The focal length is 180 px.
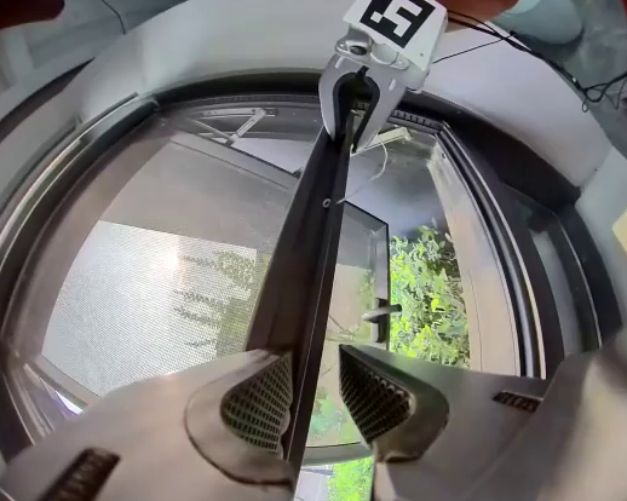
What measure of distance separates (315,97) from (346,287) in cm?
46.4

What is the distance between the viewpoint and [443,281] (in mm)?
435

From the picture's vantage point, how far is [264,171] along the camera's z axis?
0.499 metres

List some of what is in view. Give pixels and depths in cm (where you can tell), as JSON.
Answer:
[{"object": "bar", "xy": [312, 261], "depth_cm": 12.0}, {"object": "window screen", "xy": [143, 298]}]

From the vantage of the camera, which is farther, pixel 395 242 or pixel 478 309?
pixel 395 242

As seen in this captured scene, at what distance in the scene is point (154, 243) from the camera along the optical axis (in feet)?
1.046

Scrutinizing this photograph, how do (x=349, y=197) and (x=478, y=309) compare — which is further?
(x=349, y=197)

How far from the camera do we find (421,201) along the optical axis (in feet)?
1.911

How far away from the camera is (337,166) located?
0.537ft

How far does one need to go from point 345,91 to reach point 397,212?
54.1 cm

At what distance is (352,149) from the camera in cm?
22.0

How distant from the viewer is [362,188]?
1.922 feet

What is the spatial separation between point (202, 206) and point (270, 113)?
0.912 ft

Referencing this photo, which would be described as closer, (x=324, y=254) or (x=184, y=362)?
(x=324, y=254)

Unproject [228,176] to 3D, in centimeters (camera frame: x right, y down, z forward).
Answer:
(-24.3, -21.3, 47.7)

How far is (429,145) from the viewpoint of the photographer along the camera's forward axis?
0.373 metres

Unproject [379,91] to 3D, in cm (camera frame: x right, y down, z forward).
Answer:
(7.3, -18.3, 16.3)

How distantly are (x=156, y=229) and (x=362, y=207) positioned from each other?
0.610 meters
